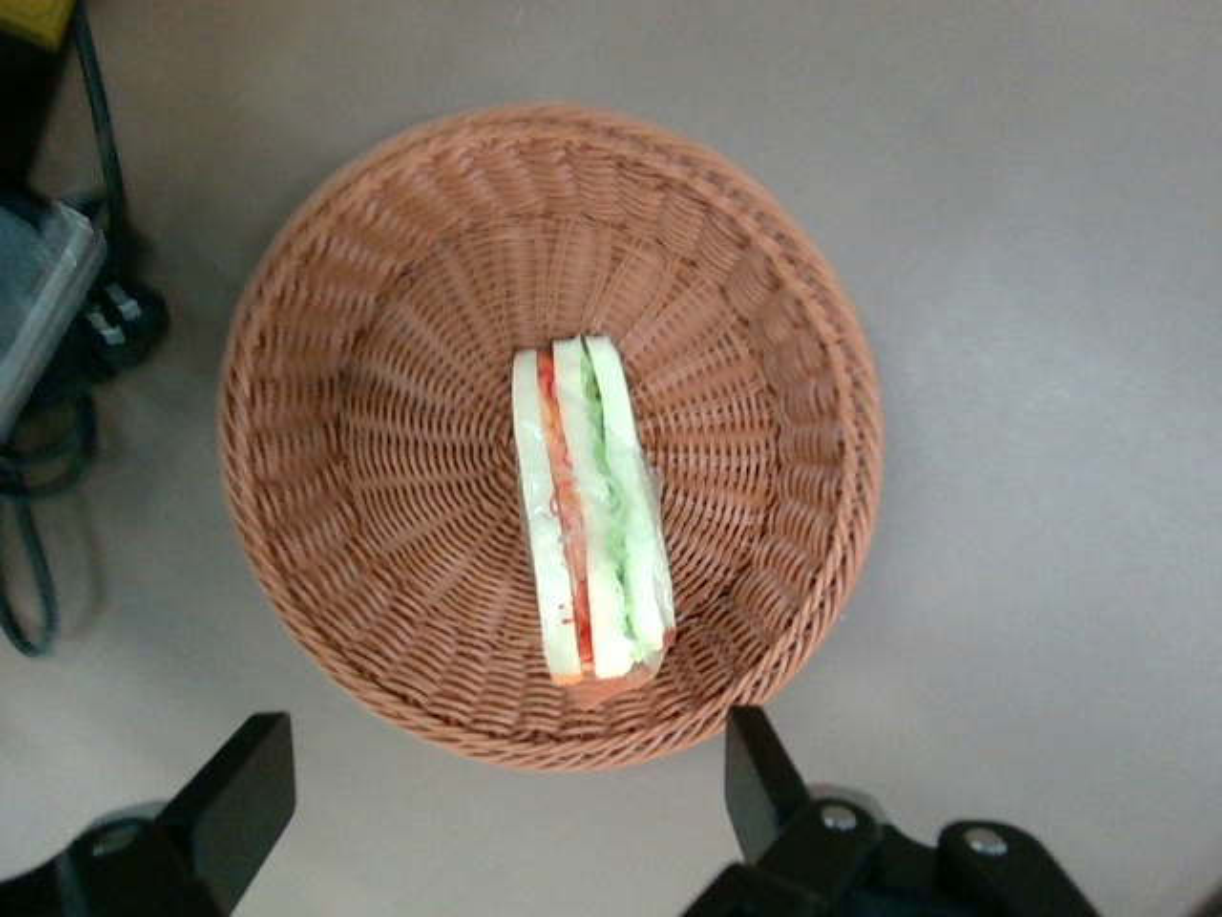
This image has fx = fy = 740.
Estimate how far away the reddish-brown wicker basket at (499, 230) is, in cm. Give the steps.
Physical size ≈ 28.7 cm
Edges: (530, 108), (574, 768)
Apparent size = √((574 − 530)² + (768 − 108)²) = 661 px
Distance = focal length × physical size / apparent size = 740 × 28.7 / 661 = 32.1 cm
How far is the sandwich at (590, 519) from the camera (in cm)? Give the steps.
Physical size ≈ 5.6 cm
Edges: (527, 529), (658, 510)
Apparent size = √((658 − 527)² + (529 − 510)²) = 132 px
Distance = focal length × physical size / apparent size = 740 × 5.6 / 132 = 31.4 cm
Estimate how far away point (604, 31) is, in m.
0.33
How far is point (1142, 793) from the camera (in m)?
0.38
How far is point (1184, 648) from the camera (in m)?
0.36
